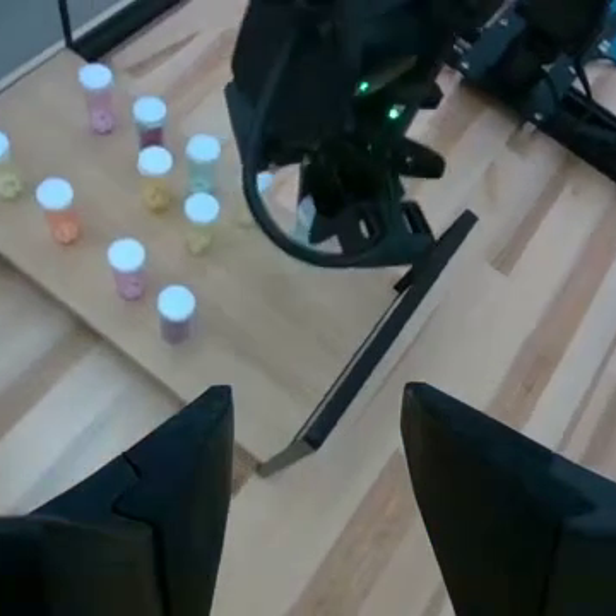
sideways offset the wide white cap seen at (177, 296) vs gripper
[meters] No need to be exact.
0.08 m to the left
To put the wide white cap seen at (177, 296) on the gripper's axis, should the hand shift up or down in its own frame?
Down
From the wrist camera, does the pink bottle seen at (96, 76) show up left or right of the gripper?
Left
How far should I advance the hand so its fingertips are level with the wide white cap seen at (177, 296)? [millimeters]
284 mm
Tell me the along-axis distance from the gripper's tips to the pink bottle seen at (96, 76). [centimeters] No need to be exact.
40 cm
